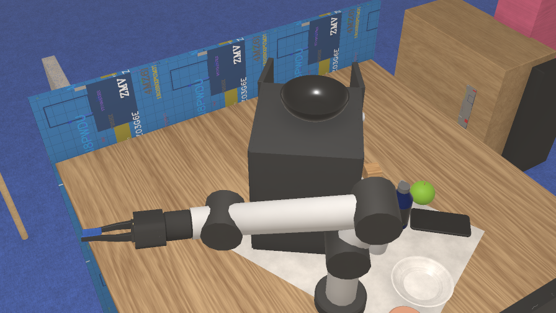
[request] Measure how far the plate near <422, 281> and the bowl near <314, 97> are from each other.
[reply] about 50 centimeters
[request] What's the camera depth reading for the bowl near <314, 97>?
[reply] about 132 centimeters
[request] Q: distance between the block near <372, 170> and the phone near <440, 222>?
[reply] about 23 centimeters
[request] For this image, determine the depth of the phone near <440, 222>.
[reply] about 145 centimeters
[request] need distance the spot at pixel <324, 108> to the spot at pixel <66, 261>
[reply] about 165 centimeters
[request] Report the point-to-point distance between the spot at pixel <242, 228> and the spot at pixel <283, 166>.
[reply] about 16 centimeters
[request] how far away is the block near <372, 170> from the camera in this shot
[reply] about 155 centimeters
